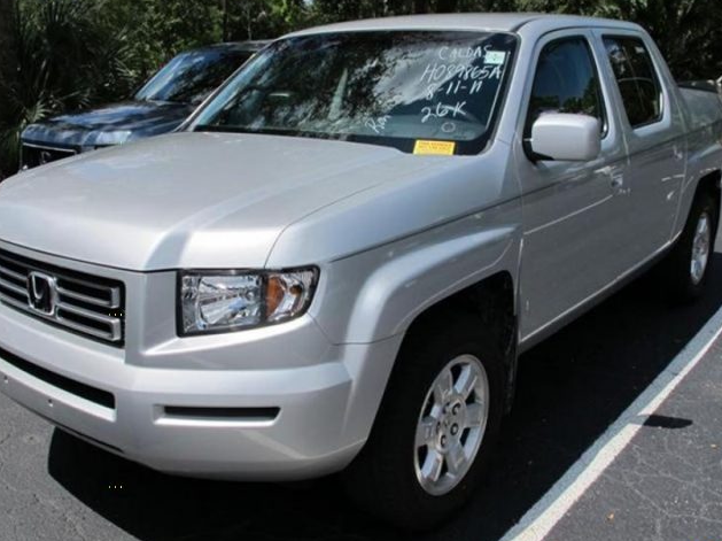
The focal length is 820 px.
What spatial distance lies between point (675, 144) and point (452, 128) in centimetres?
223

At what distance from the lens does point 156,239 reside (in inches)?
97.5

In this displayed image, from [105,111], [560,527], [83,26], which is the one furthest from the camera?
[83,26]

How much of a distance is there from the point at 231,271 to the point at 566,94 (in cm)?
215

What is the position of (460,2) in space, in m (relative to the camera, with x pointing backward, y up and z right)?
(-18.00, 5.88, 2.19)

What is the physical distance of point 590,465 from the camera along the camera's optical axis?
11.9 ft

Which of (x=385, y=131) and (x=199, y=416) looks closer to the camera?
(x=199, y=416)

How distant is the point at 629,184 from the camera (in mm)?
4290

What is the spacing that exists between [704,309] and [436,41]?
3.18 metres

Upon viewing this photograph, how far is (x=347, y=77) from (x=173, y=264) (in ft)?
5.49

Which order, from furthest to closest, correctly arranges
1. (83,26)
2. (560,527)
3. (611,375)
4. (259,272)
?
(83,26) → (611,375) → (560,527) → (259,272)

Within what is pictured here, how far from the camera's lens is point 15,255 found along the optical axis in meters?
2.89

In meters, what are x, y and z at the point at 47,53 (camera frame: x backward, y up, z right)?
(-9.32, 2.50, -3.61)

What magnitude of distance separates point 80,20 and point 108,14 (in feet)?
8.43

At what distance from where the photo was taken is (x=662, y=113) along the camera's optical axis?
4938 millimetres

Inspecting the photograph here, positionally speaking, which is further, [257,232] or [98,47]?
[98,47]

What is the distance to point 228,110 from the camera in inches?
158

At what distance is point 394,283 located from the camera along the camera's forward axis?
8.57 ft

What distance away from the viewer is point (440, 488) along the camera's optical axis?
3041mm

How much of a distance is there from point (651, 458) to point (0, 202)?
9.61 feet

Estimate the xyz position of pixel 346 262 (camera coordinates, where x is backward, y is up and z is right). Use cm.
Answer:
(-252, 2, -5)

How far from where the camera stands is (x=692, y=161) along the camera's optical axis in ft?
17.3

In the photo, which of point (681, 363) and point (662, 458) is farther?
point (681, 363)
